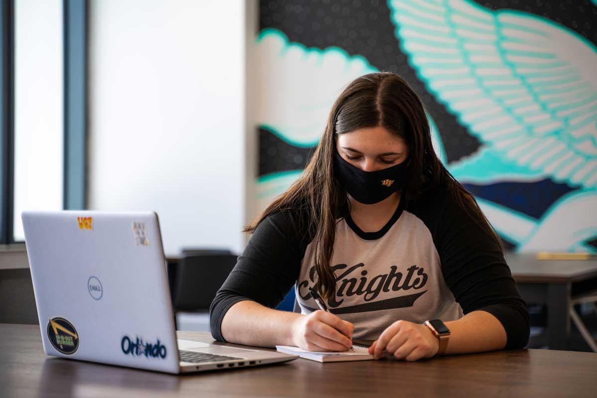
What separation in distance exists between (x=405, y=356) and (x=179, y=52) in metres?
4.05

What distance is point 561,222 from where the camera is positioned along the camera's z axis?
438cm

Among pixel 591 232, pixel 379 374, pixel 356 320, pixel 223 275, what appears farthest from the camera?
pixel 591 232

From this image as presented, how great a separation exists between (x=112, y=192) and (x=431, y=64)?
240 centimetres

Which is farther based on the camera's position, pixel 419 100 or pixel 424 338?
pixel 419 100

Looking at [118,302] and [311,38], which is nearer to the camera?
[118,302]

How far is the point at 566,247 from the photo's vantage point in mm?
4367

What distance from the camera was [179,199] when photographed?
4934 mm

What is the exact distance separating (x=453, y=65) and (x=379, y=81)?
3136 mm

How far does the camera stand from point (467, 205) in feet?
5.46

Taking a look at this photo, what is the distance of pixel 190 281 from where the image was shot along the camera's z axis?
11.6ft

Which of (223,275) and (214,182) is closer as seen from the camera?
(223,275)

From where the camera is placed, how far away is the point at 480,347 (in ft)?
4.38

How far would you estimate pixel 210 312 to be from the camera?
1575 mm

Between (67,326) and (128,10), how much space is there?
417cm

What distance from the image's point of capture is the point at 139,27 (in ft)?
16.4

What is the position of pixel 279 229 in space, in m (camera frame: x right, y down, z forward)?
(-0.05, 0.07, 1.67)

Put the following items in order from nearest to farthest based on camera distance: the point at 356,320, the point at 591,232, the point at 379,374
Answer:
the point at 379,374, the point at 356,320, the point at 591,232

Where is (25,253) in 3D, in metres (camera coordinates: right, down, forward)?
(-0.62, 0.12, 1.60)

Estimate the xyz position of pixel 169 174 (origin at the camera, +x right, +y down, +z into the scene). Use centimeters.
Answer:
(-90, -17, 495)

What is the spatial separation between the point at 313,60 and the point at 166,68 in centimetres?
102

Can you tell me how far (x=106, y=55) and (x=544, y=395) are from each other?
15.1 feet

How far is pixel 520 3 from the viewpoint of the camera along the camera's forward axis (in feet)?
14.7
